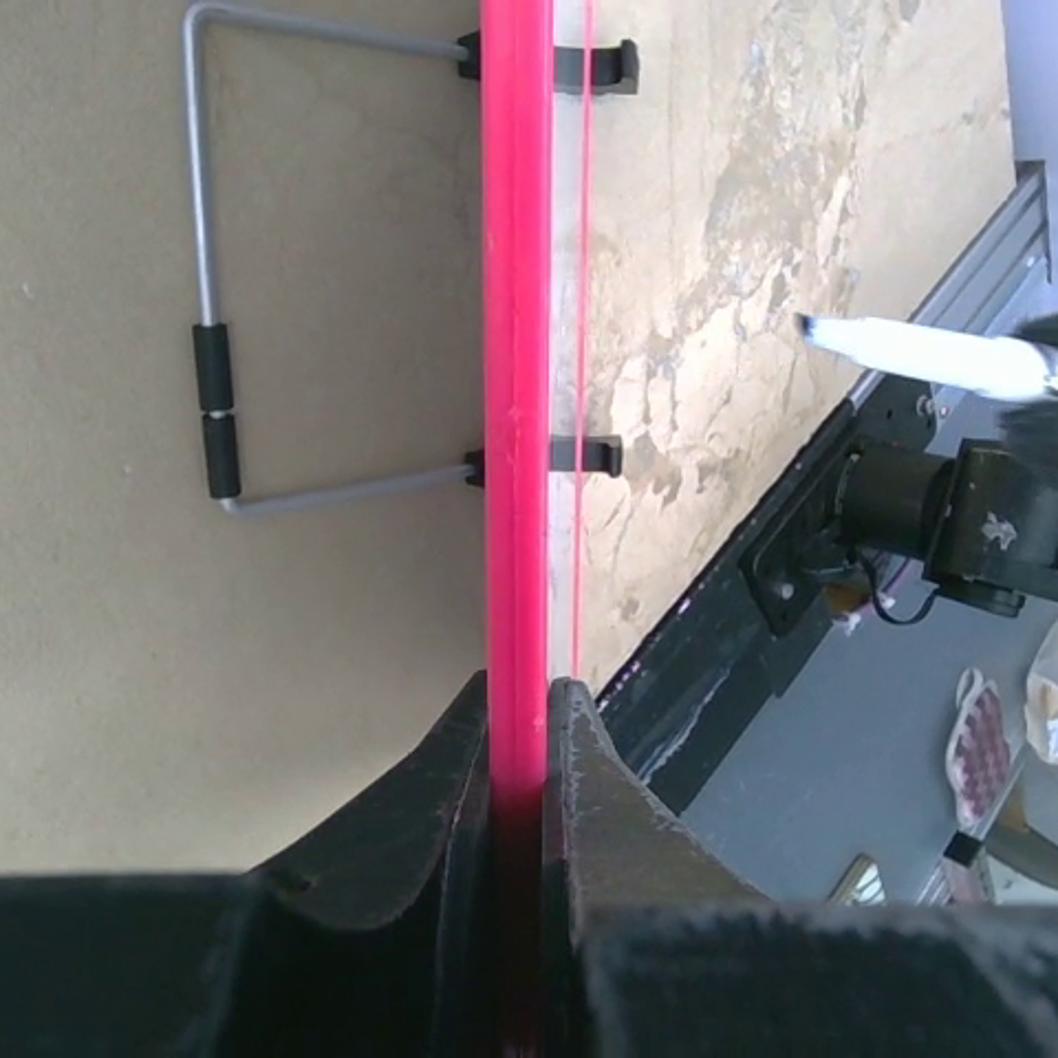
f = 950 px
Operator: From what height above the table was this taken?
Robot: 29.5 centimetres
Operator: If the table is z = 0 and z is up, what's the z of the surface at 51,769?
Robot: 0.0 centimetres
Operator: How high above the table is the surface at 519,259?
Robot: 22.8 centimetres
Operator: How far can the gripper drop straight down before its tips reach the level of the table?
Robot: 19.4 centimetres
